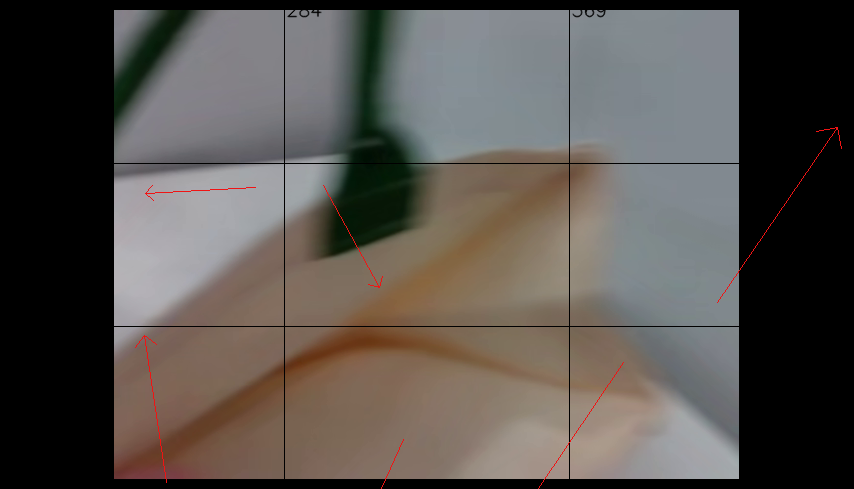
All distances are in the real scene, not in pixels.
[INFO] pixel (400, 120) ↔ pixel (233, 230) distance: 34 cm
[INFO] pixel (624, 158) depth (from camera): 46 cm
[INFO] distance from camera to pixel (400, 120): 82 cm
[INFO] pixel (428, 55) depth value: 71 cm
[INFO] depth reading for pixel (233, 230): 55 cm
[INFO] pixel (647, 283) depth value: 46 cm
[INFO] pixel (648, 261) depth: 45 cm
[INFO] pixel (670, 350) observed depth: 45 cm
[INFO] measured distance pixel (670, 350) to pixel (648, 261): 7 cm
